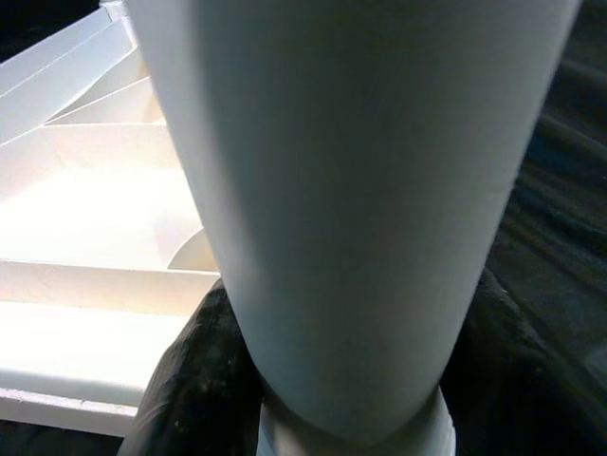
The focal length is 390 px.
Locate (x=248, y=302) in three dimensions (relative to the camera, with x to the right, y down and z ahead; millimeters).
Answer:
(-8, 11, 55)

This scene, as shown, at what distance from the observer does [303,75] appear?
0.04 m

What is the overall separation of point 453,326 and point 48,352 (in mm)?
141

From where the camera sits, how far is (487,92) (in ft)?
0.14

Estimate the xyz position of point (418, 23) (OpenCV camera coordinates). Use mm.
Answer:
(11, -19, 36)

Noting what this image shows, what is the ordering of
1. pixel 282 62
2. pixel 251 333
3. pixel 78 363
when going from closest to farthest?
pixel 282 62 → pixel 251 333 → pixel 78 363

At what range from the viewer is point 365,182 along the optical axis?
0.149 feet

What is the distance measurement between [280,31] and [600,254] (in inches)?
7.31

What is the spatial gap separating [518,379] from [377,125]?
0.04 meters

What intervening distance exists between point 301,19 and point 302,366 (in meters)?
0.04

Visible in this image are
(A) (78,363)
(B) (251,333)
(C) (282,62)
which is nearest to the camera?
(C) (282,62)

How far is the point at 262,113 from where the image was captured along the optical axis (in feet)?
0.14

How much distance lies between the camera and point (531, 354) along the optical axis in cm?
5.6

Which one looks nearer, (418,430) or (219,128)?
(219,128)

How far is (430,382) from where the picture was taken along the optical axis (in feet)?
0.20

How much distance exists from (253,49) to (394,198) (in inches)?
0.91

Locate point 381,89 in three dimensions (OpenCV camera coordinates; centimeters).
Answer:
(0.8, -1.4, 4.0)

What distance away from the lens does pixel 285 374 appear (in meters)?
0.06

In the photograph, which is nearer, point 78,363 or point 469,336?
point 469,336

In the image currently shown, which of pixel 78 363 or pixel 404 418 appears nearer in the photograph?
pixel 404 418

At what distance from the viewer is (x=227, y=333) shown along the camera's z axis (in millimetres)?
62

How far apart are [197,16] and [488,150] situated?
37 millimetres

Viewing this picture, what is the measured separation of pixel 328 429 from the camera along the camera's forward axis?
62mm
